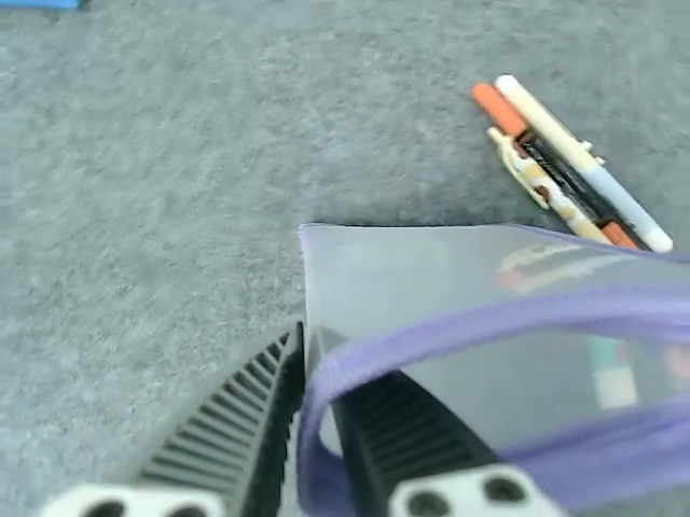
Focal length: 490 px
Question: Depth to the spot at pixel (595,389), please. Use cm. Round it.
Answer: The camera is 25 centimeters from the spot at pixel (595,389).

Question: How far are the spot at pixel (141,158) and the spot at pixel (278,28) from each other (cm)? Round it.
Answer: About 13 centimeters, straight-line.

Question: Less than 80 centimeters from the camera: is that where the spot at pixel (278,28) is? (Y/N)
Answer: Y

Question: Camera distance of the spot at pixel (136,18) (cm)? Round it.
Answer: Roughly 33 centimeters from the viewpoint.

